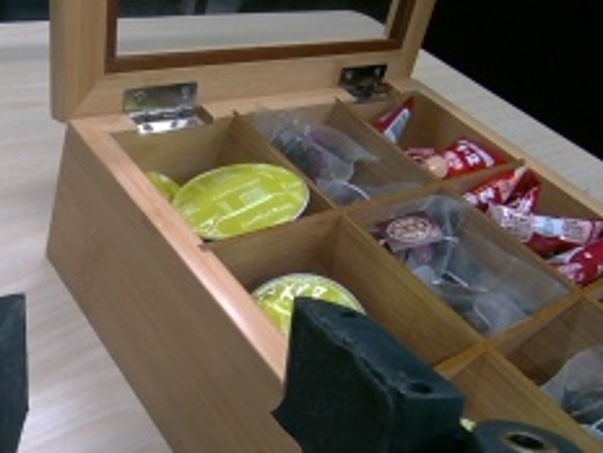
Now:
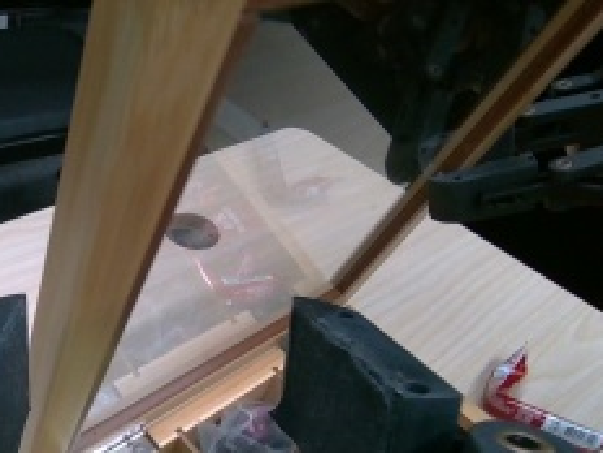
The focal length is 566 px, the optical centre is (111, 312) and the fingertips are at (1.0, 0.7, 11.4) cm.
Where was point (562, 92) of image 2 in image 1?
out of view
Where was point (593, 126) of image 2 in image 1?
out of view
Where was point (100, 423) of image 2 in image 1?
[140, 55]
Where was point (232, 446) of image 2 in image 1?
[288, 141]
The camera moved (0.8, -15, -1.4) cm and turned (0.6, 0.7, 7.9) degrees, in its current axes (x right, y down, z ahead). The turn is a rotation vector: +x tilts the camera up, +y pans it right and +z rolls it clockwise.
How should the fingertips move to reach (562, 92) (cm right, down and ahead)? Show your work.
In image 1: out of view, so can't triangulate
Estimated depth: about 25.7 cm
Right of the camera: about 20.7 cm
Down from the camera: about -10.1 cm
From the fingertips = (right, down, depth) - fingertips = (20.7, -10.1, 25.7) - (1.0, 0.7, 11.4) = (19.7, -10.8, 14.3) cm
Would closing now pinch that exact spot? no
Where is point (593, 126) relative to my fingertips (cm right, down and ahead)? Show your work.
In image 1: out of view, so can't triangulate
Estimated depth: about 24.8 cm
Right of the camera: about 21.4 cm
Down from the camera: about -8.2 cm
From the fingertips = (right, down, depth) - fingertips = (21.4, -8.2, 24.8) - (1.0, 0.7, 11.4) = (20.4, -8.9, 13.4) cm
Would closing now pinch that exact spot? no
